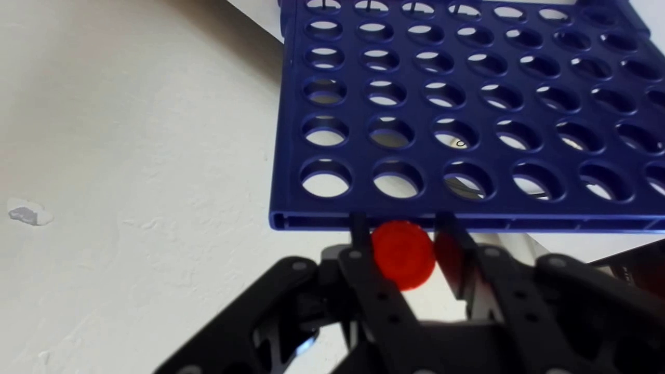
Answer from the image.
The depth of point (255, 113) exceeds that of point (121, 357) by 12.3 cm.
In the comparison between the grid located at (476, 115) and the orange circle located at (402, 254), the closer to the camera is the orange circle.
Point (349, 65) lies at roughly 22.8 cm from the camera.
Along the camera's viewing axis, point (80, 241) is 23.3 cm out.
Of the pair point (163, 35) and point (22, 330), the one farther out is point (163, 35).
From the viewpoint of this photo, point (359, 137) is 19.6 cm away.
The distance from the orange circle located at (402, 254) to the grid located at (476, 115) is 10.1 cm.
